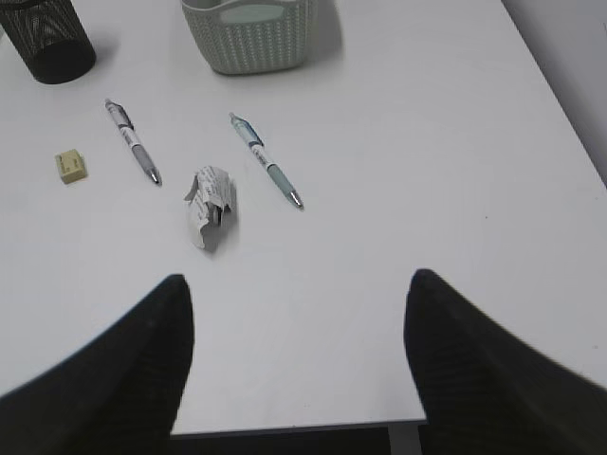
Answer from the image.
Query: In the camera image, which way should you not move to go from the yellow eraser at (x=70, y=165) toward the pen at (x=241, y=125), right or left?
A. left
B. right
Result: A
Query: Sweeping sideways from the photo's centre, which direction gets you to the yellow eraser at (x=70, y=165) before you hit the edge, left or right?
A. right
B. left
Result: B
